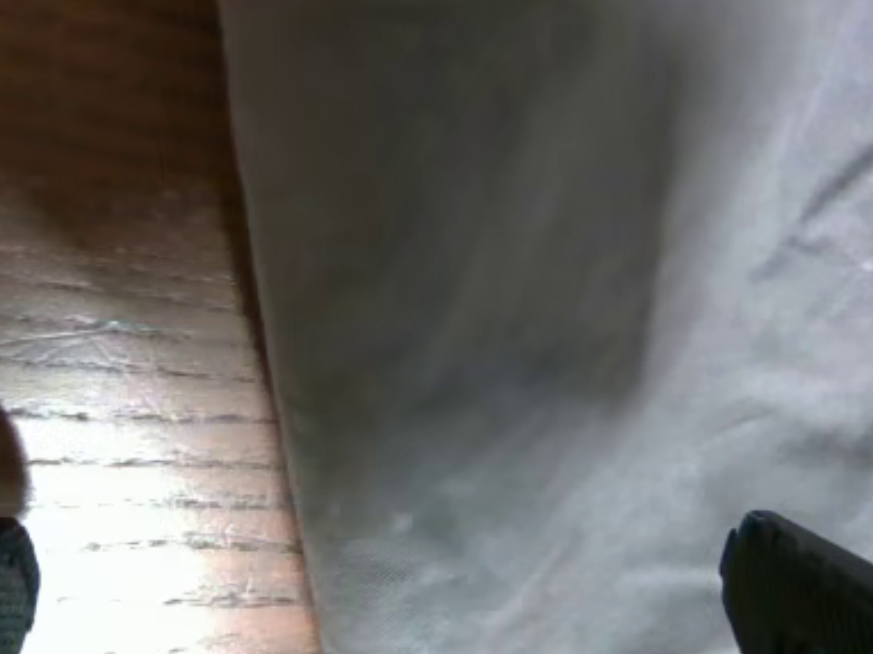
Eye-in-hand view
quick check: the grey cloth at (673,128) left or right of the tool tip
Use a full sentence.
Horizontally, the grey cloth at (673,128) is offset from the gripper to the right.
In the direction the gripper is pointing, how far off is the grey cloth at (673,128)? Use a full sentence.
For the fingertips to be even with the grey cloth at (673,128), the arm must advance 1.9 in.
